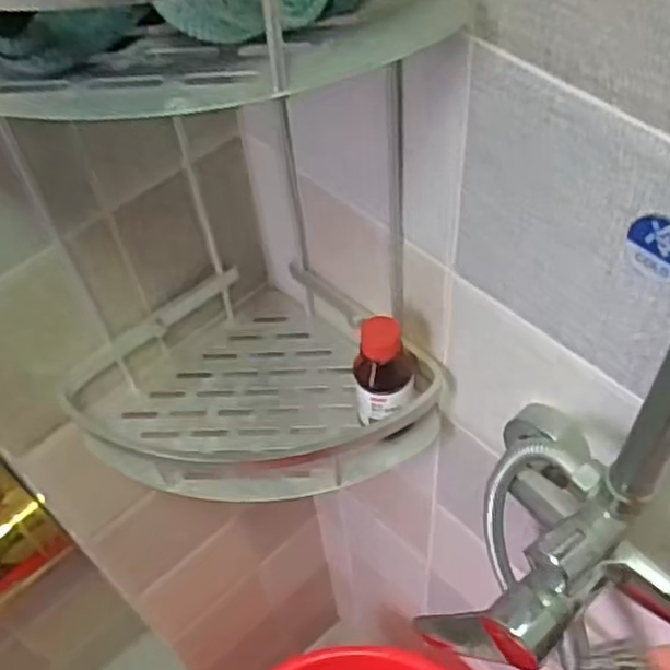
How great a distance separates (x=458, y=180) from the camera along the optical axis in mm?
452

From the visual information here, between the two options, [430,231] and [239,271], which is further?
[239,271]

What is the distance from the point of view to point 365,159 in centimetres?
50.5

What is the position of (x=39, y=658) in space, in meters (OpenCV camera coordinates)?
(-0.464, 0.506, 1.148)

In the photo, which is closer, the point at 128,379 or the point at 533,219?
the point at 533,219

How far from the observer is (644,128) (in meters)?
0.341

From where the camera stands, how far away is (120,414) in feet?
2.067

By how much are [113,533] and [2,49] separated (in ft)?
1.703

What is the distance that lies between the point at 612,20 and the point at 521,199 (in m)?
0.110

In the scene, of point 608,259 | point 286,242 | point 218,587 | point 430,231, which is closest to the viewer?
point 608,259

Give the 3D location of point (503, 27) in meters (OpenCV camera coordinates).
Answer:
(0.076, -0.131, 0.374)

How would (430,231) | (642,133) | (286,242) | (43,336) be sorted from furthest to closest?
(286,242) > (43,336) > (430,231) > (642,133)

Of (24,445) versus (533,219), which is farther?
(24,445)

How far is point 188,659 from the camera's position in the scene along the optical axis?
100.8 centimetres

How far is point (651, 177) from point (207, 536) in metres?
0.662

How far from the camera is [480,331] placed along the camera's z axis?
51.3 cm

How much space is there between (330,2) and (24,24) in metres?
0.120

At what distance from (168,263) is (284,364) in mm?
120

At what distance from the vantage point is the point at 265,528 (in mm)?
958

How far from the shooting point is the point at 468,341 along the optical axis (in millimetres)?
532

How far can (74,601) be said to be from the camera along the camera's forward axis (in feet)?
3.767

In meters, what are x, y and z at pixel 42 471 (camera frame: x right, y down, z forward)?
(-0.242, 0.116, 0.638)

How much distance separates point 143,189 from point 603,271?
31.9 cm
